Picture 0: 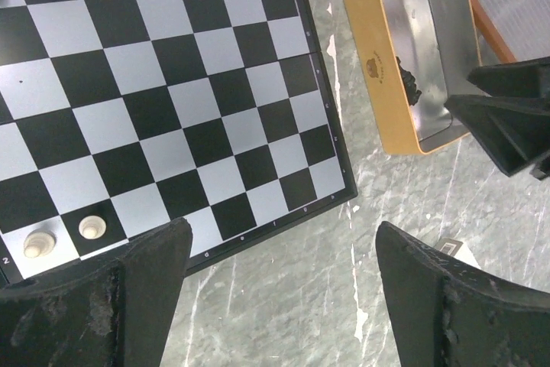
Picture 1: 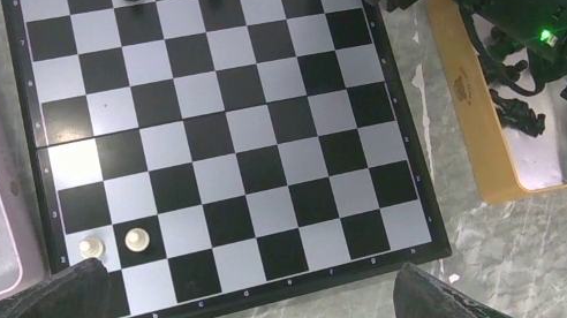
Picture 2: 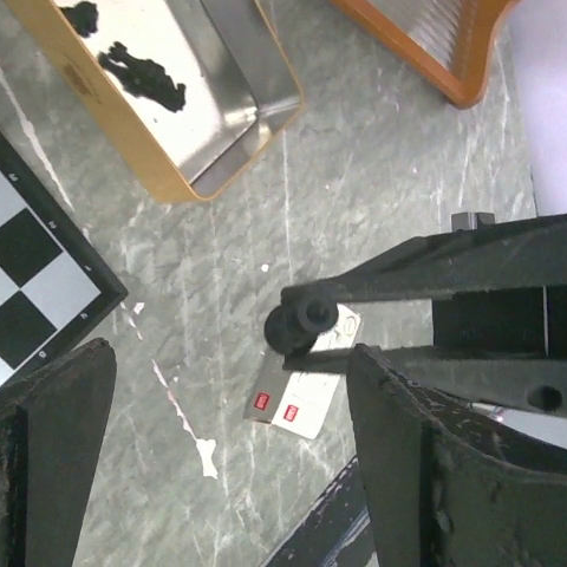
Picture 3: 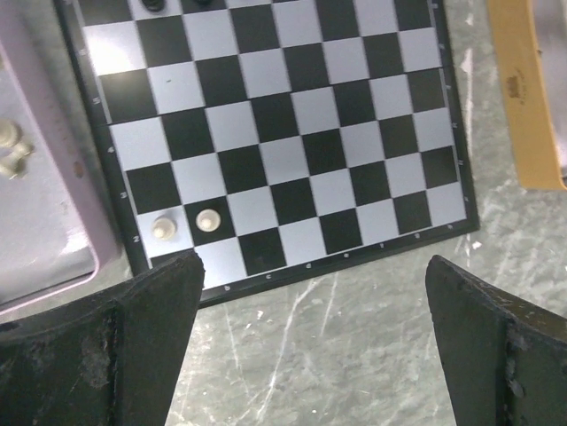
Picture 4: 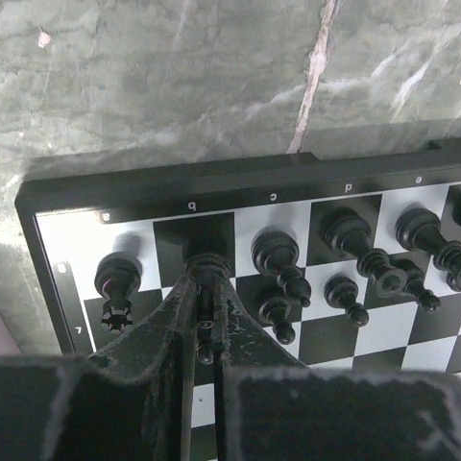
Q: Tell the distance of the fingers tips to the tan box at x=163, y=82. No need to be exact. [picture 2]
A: around 9 in
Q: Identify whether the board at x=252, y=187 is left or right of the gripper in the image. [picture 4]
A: right
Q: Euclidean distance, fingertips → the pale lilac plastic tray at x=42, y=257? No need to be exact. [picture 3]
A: around 9 in
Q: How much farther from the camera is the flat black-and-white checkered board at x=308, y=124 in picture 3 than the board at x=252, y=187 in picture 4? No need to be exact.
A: 5 in
